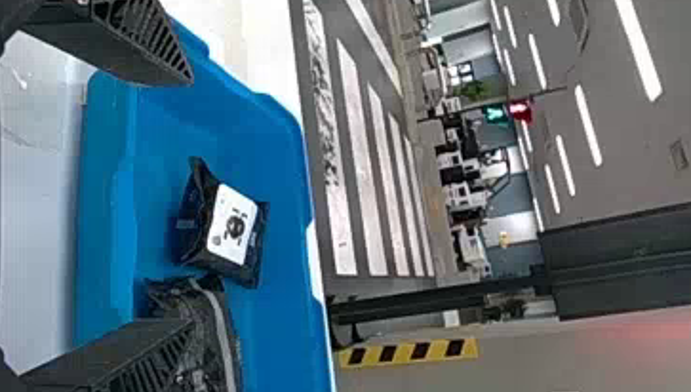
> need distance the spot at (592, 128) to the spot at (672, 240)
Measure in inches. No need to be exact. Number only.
203
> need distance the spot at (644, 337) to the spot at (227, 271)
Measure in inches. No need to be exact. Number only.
89
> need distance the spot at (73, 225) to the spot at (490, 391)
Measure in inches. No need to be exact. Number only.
91
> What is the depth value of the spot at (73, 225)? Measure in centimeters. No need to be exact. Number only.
27
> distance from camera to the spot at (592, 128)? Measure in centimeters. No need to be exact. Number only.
583
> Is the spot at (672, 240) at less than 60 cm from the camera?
no
